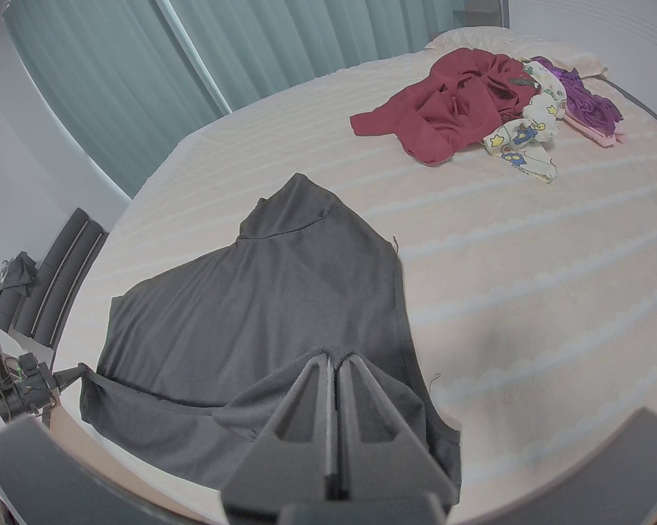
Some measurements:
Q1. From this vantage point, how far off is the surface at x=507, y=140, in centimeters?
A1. In camera coordinates, the surface at x=507, y=140 has a depth of 25.1 cm.

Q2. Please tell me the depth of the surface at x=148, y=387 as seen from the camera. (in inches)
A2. The distance from the camera to the surface at x=148, y=387 is 10.2 in.

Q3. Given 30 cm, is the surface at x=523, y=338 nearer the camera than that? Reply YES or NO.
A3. YES

